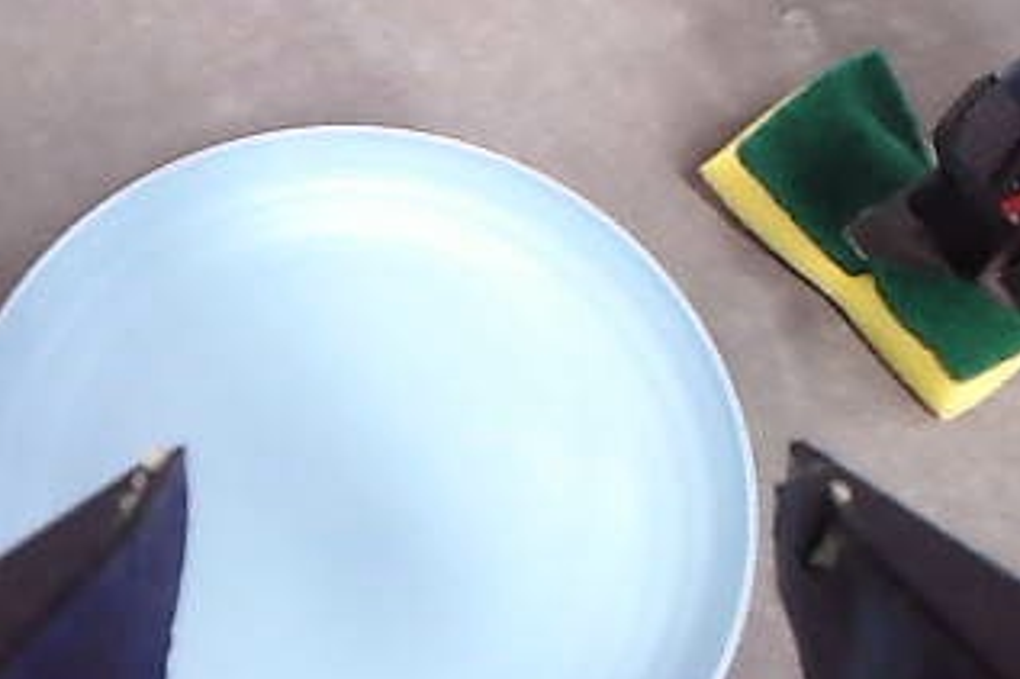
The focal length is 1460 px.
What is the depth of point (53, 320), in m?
0.388
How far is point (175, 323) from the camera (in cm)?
40.7
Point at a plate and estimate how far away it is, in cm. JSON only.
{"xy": [448, 407], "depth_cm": 40.8}
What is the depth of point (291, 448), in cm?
39.4
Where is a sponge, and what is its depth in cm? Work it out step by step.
Position in the image: (834, 149)
Edges: (782, 101), (982, 401)
Apparent span = sqrt((982 - 782)^2 + (401 - 101)^2) = 361 px
Actual span: about 10.4 cm
Distance = focal length * actual span / apparent span = 1460 * 10.4 / 361 = 42.1 cm
